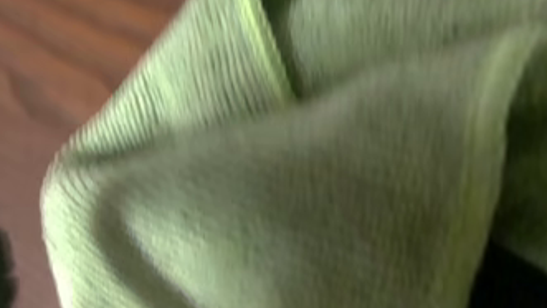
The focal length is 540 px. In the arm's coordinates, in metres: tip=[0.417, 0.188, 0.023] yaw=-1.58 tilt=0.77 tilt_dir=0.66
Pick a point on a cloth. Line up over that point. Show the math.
Cloth: pixel (423, 86)
Spot straight below the gripper: (245, 266)
Error right in the image ≈ 0.033 m
Error up in the image ≈ 0.032 m
Image right, in the arm's axes = (cos(yaw), sin(yaw)) = (cos(-1.58), sin(-1.58)) = (-0.009, -1.000)
Image up, in the arm's axes = (-sin(yaw), cos(yaw)) = (1.000, -0.009)
Move = error right * image right + error up * image up = 0.033 * (-0.009, -1.000) + 0.032 * (1.000, -0.009) = (0.032, -0.033) m
New position = tip + move = (0.417, 0.188) + (0.032, -0.033) = (0.449, 0.155) m
Length of the move = sqrt(0.032^2 + (-0.033)^2) = 0.046 m
Already lined up (within 0.02 m)? 0.046 >= 0.02, so no
